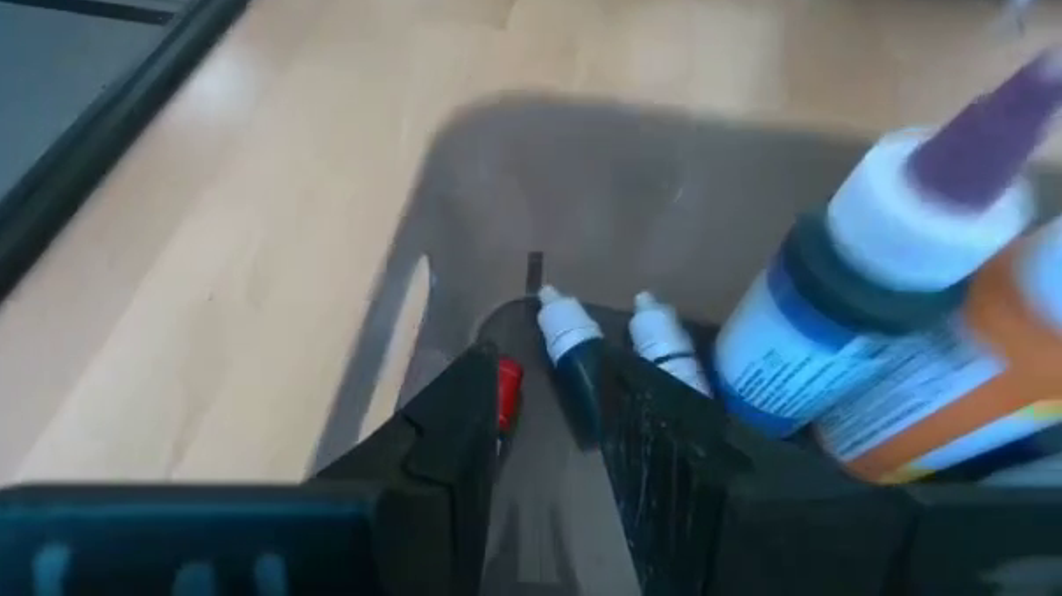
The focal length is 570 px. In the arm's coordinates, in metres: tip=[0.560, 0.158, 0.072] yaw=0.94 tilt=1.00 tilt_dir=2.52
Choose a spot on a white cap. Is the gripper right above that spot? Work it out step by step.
White cap: at (567, 326)
Going straight down, the gripper lands at: (539, 477)
Error right in the picture ≈ 0.009 m
Error up in the picture ≈ 0.040 m
Picture right, in the arm's axes = (cos(yaw), sin(yaw)) = (cos(0.94), sin(0.94)) = (0.590, 0.808)
Picture up, in the arm's axes = (-sin(yaw), cos(yaw)) = (-0.808, 0.590)
Move = error right × picture right + error up × picture up = 0.009 × (0.590, 0.808) + 0.040 × (-0.808, 0.590) = (-0.027, 0.031) m
New position = tip + move = (0.560, 0.158) + (-0.027, 0.031) = (0.533, 0.189) m
Distance to move = √((-0.027)² + 0.031²) = 0.041 m
Lined up (within 0.02 m)? 0.041 ≥ 0.02, so no
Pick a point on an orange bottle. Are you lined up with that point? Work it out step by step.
Orange bottle: at (962, 396)
Going straight down, the gripper lands at: (539, 477)
Error right in the picture ≈ 0.088 m
Error up in the picture ≈ 0.000 m
Picture right, in the arm's axes = (cos(yaw), sin(yaw)) = (cos(0.94), sin(0.94)) = (0.590, 0.808)
Picture up, in the arm's axes = (-sin(yaw), cos(yaw)) = (-0.808, 0.590)
Move = error right × picture right + error up × picture up = 0.088 × (0.590, 0.808) + 0.000 × (-0.808, 0.590) = (0.052, 0.071) m
New position = tip + move = (0.560, 0.158) + (0.052, 0.071) = (0.612, 0.229) m
Distance to move = √(0.052² + 0.071²) = 0.088 m
Lined up (within 0.02 m)? 0.088 ≥ 0.02, so no
